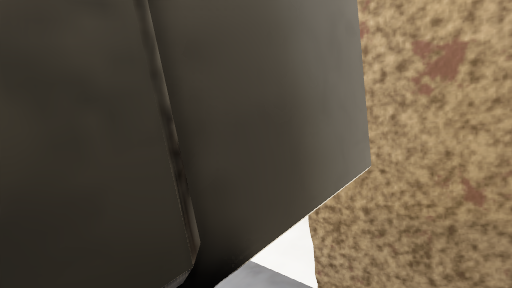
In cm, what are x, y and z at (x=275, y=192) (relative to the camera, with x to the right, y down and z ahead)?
(1.1, 2.6, 15.2)

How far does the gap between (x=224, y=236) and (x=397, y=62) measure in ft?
2.40

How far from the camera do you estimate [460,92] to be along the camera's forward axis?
67.1cm

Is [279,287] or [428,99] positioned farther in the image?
[428,99]

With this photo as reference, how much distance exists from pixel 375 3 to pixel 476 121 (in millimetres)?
379

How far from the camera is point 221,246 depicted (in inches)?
4.94

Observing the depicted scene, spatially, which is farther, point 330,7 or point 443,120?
point 443,120

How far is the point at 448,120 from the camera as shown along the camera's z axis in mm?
693

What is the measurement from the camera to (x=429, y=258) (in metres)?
0.79

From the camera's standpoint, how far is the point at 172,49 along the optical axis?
10.7 centimetres

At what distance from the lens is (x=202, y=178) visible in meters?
0.12

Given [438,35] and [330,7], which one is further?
[438,35]

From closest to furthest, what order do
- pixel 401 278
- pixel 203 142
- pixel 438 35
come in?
pixel 203 142 → pixel 438 35 → pixel 401 278

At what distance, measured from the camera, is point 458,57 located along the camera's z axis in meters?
0.66

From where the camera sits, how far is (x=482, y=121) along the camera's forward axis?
0.67 metres

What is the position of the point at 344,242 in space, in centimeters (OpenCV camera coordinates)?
(28.5, 31.7, 89.9)

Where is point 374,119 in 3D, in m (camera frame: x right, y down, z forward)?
(0.325, -0.067, 0.766)

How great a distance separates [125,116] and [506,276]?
3.295ft

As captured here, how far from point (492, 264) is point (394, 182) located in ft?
1.03

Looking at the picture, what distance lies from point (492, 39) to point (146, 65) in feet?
2.67

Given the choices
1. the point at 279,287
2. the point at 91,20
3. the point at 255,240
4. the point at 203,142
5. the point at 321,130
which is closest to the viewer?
the point at 91,20

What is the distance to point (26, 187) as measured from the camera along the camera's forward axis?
0.173 feet

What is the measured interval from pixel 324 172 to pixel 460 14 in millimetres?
690
